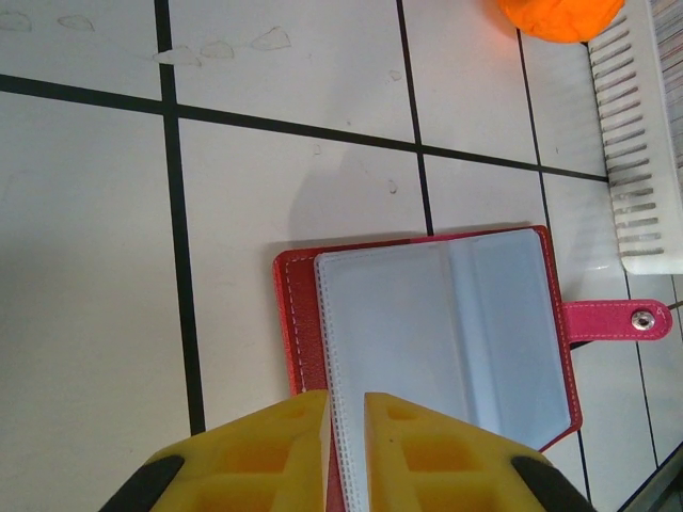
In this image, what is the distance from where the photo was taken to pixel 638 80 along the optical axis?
0.269m

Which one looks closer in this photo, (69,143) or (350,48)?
(69,143)

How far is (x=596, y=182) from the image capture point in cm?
27.9

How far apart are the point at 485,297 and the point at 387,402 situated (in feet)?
0.358

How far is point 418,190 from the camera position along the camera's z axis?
17.1cm

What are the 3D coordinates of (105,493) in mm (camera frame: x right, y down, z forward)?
(-53, 53, 94)

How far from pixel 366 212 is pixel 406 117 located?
49mm

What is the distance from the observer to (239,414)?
0.377ft

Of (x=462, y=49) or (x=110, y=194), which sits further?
(x=462, y=49)

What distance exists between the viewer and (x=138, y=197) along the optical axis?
0.349ft

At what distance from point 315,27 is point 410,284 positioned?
0.098 meters

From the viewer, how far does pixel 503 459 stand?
0.207 ft

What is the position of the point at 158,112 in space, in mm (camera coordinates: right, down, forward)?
(-48, -39, 112)

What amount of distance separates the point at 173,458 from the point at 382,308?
0.304 ft

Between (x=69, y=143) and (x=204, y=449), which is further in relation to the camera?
(x=69, y=143)

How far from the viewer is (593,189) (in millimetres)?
276

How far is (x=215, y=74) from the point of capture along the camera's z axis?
12.3 cm

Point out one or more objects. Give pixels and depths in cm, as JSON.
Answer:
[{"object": "card holder", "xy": [448, 320], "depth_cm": 16.4}]
